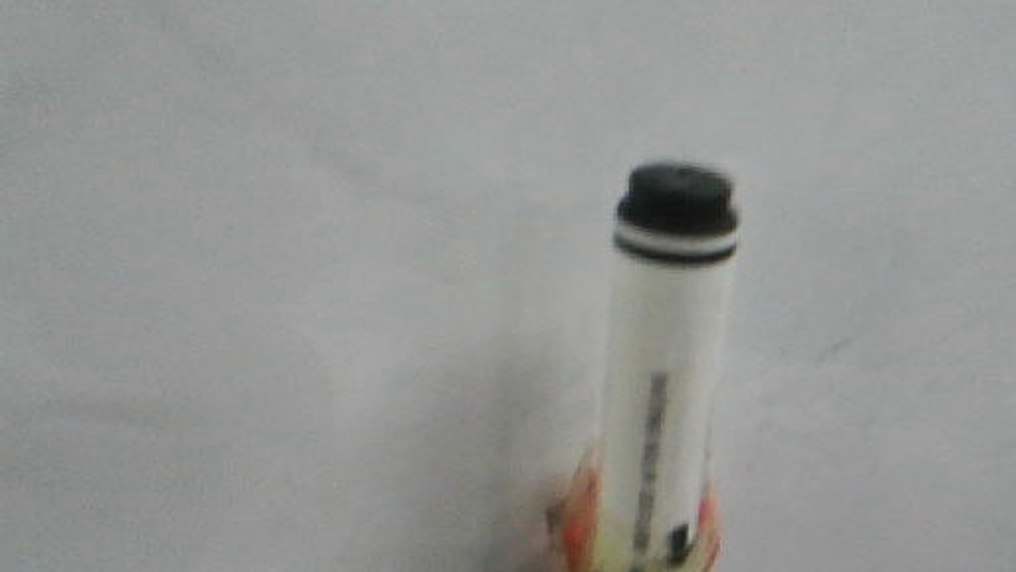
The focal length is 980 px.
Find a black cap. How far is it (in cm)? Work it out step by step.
Pixel: (671, 197)
Edges: (624, 199), (729, 199)
Apparent span = 729 - 624 = 105 px
Physical span ≈ 1.3 cm
Distance = focal length * physical span / apparent span = 980 * 1.3 / 105 = 12.1 cm
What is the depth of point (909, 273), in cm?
16.2
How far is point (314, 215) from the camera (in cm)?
12.0
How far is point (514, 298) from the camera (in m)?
0.136
